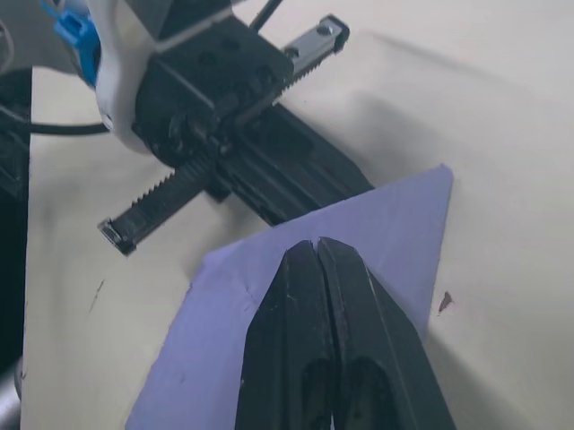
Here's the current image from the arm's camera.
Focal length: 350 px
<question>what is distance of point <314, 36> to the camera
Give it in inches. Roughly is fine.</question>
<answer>6 in</answer>
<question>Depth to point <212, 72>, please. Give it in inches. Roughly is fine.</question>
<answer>4 in</answer>
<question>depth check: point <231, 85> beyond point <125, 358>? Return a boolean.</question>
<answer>false</answer>
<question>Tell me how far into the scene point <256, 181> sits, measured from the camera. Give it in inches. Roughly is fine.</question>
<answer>5 in</answer>
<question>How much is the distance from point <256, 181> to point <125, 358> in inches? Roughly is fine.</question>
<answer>4 in</answer>
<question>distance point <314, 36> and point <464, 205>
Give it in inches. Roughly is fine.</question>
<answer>3 in</answer>
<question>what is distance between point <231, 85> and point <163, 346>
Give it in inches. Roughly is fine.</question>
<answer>4 in</answer>
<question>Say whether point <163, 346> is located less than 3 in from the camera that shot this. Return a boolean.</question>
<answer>false</answer>
